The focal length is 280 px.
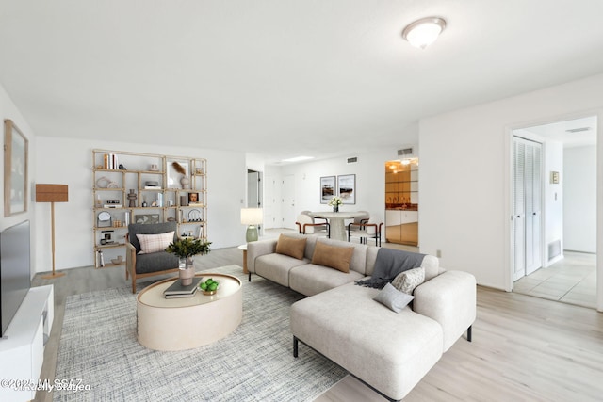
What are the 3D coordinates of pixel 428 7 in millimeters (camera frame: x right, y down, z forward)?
(789, -1209, 1715)

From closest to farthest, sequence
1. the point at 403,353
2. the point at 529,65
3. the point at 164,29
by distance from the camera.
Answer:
the point at 403,353 → the point at 164,29 → the point at 529,65

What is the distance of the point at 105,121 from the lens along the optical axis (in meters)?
4.14

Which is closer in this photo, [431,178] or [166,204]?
[431,178]

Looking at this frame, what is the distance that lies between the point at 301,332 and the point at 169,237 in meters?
3.11

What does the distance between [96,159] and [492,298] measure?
681cm

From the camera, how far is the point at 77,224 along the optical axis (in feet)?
16.8

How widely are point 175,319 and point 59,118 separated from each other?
357cm

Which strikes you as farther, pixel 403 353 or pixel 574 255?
pixel 574 255

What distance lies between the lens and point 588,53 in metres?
2.36

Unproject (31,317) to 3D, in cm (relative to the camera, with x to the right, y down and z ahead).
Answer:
(-199, 86, 203)

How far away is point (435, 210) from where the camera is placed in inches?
163

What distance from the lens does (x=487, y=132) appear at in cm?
361

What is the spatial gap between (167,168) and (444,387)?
19.6 ft

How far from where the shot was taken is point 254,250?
3.99m

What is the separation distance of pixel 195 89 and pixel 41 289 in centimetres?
248

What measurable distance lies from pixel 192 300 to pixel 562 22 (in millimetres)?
3589

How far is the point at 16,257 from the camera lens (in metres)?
2.13

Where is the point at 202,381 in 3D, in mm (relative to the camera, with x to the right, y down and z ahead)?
(-699, 1271, 1936)

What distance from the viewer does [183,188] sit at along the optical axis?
6.05 metres

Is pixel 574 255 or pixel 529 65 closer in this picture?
pixel 529 65

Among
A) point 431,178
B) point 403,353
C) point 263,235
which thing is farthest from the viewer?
point 263,235

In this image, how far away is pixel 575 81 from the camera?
2.95 meters
